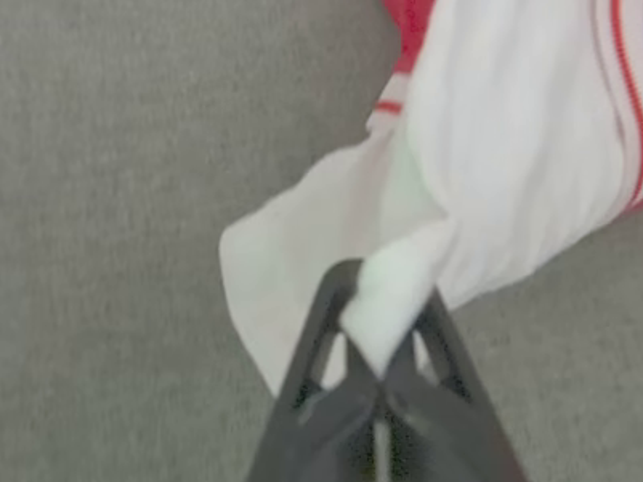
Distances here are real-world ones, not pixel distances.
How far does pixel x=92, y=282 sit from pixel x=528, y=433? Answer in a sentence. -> Pixel x=528, y=433 and pixel x=92, y=282 sit about 12.5 centimeters from each other.
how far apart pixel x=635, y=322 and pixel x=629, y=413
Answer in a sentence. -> The direct distance between pixel x=635, y=322 and pixel x=629, y=413 works out to 2.6 centimeters.
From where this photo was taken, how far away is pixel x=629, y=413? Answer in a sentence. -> Pixel x=629, y=413 appears at a camera distance of 20.9 centimeters.
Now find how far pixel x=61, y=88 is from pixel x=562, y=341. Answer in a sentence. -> The estimated distance from pixel x=61, y=88 to pixel x=562, y=341 is 17.3 centimeters.
